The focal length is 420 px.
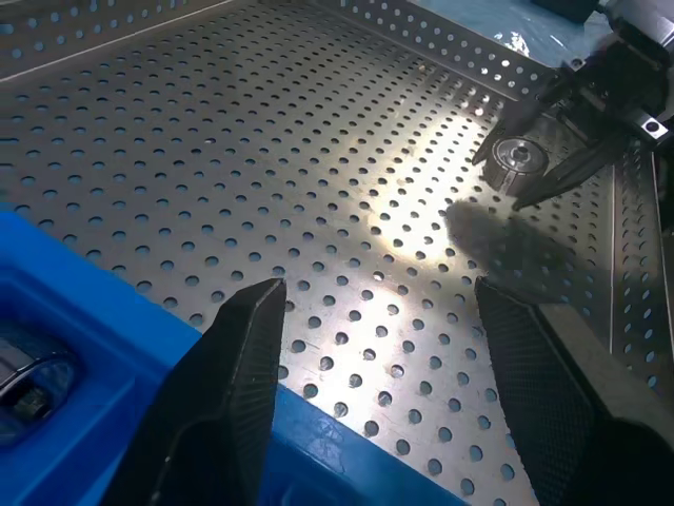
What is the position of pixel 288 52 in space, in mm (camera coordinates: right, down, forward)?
(-45, -185, 372)

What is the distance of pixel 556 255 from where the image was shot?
0.947ft

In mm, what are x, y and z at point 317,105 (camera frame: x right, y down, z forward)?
(-16, -121, 334)

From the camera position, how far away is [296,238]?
23.8 centimetres

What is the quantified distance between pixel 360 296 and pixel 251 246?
0.07m

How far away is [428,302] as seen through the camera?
0.757ft

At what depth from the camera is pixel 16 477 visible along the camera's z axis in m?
0.12

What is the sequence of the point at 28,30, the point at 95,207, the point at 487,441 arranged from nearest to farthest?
the point at 487,441
the point at 95,207
the point at 28,30

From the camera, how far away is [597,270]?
29.0 cm

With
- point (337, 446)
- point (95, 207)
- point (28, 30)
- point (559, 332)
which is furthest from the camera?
point (28, 30)

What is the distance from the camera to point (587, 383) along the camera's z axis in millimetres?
62

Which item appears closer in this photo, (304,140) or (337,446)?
(337,446)

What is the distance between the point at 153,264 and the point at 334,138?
164mm

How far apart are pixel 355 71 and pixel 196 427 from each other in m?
0.38

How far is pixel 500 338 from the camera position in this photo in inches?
3.58

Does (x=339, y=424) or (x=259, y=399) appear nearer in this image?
(x=259, y=399)

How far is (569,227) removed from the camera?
0.31 metres

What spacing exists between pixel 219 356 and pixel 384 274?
0.17 meters

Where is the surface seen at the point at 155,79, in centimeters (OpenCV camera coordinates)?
(-13.5, -13.0, 30.3)

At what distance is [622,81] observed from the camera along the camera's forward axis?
240mm

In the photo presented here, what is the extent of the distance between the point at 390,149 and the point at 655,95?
0.17 metres

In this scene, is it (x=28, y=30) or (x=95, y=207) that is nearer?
(x=95, y=207)

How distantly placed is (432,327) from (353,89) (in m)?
0.23
